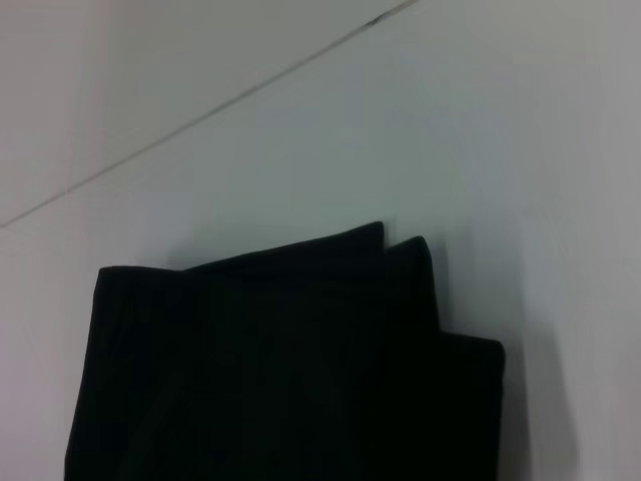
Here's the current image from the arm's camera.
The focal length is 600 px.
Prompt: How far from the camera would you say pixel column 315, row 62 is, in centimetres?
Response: 39.0 cm, roughly.

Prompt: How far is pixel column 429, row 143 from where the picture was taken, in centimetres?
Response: About 30.7 cm from the camera.

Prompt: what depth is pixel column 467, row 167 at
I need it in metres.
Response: 0.288 m, roughly.

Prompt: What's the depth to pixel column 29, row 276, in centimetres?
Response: 57.2 cm or so.

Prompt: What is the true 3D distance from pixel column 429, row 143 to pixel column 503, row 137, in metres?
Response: Close to 0.040 m.

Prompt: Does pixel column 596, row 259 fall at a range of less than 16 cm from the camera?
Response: Nope.

